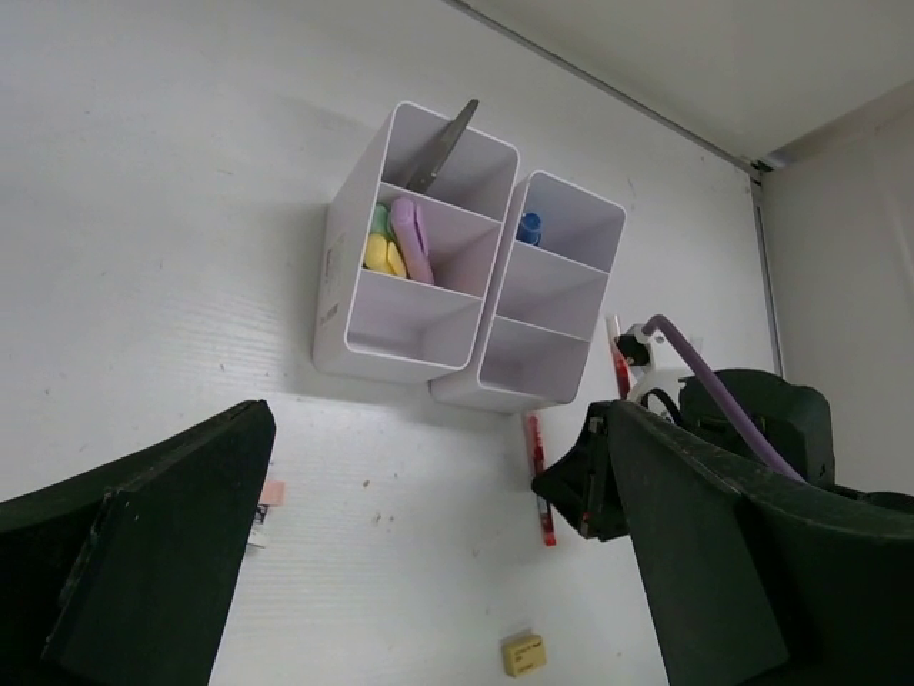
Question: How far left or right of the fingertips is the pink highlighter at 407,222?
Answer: left: 26 millimeters

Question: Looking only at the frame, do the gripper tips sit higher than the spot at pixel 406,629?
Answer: yes

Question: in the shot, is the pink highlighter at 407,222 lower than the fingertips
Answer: no

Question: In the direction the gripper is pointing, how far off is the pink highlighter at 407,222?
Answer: about 198 millimeters

